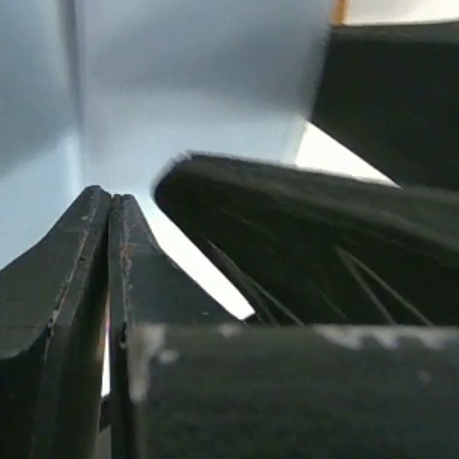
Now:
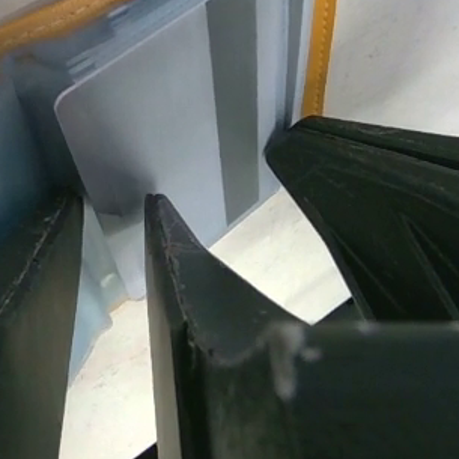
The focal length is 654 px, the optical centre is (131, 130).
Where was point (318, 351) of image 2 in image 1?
on the gripper
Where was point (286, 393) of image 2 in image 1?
on the gripper
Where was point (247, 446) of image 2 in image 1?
on the gripper
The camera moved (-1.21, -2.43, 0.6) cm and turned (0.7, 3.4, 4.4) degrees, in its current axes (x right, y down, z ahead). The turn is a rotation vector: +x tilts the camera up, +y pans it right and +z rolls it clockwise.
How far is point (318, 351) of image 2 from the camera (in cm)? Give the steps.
In image 1: it moves with the camera, so can't triangulate
Estimated depth: about 3.2 cm
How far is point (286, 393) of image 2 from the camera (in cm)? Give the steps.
In image 1: it moves with the camera, so can't triangulate
Estimated depth: about 3.1 cm
